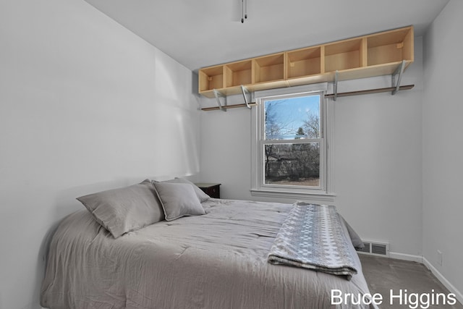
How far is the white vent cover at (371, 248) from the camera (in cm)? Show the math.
Edges: (358, 249), (388, 253)
True size ≈ 36.7 cm
Size in the image = √((388 − 358)² + (253 − 249)²) = 30 px
Focal length ≈ 230 px
Depth = focal length × true size / size in the image = 230 × 36.7 / 30 = 281.4 cm
